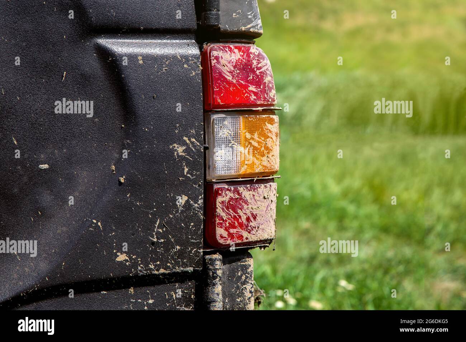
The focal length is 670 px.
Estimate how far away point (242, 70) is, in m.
1.035
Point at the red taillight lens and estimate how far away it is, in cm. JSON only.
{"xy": [237, 77], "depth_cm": 103.0}
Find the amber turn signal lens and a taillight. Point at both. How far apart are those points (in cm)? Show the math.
Amber turn signal lens: pixel (242, 145), depth ≈ 104.6 cm
Taillight: pixel (239, 145), depth ≈ 104.4 cm
Difference across the image ≈ 0.4 cm
Depth difference = 104.6 − 104.4 = 0.2 cm
Total distance = √(difference across the image² + depth difference²) = √(0.4² + 0.2²) = 0.4 cm
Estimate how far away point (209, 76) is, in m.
1.016
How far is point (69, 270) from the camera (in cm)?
95.9
